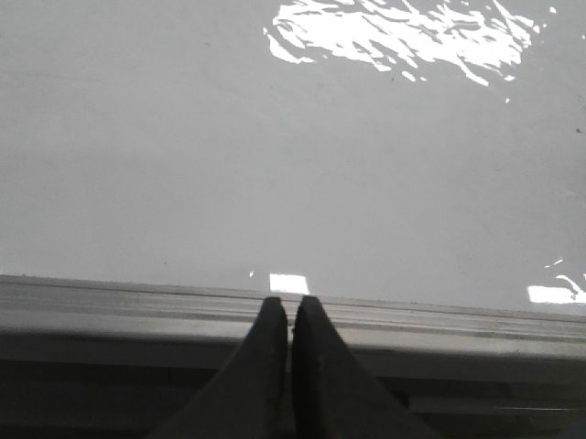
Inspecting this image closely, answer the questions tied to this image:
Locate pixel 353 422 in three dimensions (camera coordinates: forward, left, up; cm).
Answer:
(6.4, -0.8, -3.1)

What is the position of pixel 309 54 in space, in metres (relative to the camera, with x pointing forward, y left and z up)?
(0.232, -0.008, 0.075)

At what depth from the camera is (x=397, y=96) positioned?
0.778ft

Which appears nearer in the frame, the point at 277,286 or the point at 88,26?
the point at 277,286

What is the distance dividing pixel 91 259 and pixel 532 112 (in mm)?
238

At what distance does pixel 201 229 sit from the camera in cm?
18.3

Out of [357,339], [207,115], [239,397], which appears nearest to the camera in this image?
[239,397]

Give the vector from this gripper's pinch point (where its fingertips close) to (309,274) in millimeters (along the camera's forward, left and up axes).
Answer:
(70, -7, 2)

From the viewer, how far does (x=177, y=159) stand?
18.6 centimetres

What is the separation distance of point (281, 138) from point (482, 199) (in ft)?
0.337

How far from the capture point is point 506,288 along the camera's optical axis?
20.3cm

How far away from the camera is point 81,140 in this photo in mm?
181

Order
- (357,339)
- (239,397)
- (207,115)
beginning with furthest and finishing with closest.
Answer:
(207,115) → (357,339) → (239,397)

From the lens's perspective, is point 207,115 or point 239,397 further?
point 207,115

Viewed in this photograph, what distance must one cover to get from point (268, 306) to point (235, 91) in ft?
0.440

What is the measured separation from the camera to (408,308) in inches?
7.50

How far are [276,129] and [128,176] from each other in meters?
0.067

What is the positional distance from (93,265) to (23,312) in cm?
2.7

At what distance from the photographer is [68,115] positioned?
0.616ft

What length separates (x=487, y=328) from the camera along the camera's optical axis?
194 mm

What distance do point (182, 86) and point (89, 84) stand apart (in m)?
0.039

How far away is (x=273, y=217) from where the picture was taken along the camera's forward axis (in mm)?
190

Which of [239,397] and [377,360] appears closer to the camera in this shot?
[239,397]

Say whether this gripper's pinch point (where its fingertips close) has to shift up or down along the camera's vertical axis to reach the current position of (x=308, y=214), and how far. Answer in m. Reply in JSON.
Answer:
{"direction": "up", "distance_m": 0.027}

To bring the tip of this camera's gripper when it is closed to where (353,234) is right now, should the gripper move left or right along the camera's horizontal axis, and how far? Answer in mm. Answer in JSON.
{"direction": "right", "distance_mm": 27}

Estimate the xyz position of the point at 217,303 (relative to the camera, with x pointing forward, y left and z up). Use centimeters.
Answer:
(17.5, 3.0, -4.0)

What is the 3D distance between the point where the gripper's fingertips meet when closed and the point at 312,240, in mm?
77
